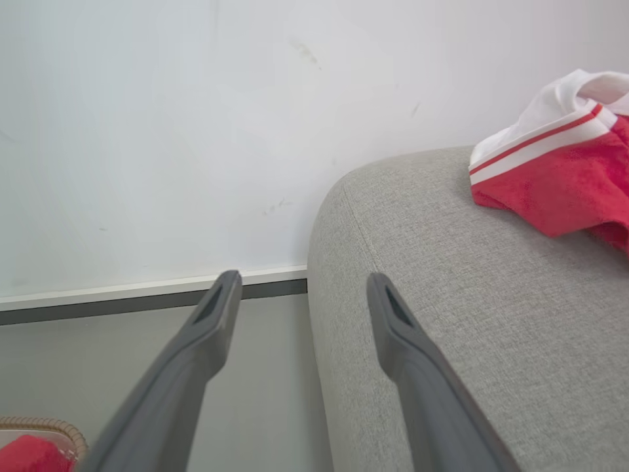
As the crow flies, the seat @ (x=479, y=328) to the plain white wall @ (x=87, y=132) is 52.4 cm.
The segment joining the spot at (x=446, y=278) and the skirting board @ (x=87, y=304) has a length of 67.6 cm.
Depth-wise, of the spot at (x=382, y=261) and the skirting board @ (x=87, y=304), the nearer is the spot at (x=382, y=261).
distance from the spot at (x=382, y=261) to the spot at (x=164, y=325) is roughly 51.8 cm
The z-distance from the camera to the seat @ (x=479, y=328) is 17.2 cm.
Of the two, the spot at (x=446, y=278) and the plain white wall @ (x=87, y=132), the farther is the plain white wall @ (x=87, y=132).
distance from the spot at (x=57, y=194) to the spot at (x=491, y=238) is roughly 58.3 cm
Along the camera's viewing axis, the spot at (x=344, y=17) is 41.2 cm out.
